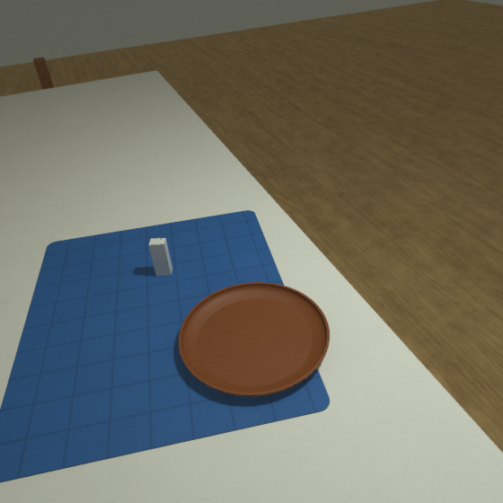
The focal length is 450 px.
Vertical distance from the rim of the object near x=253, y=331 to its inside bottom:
0.4 inches
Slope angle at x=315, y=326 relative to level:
22°
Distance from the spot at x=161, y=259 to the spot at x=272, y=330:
6.8 inches
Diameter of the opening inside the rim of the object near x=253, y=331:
6.0 inches
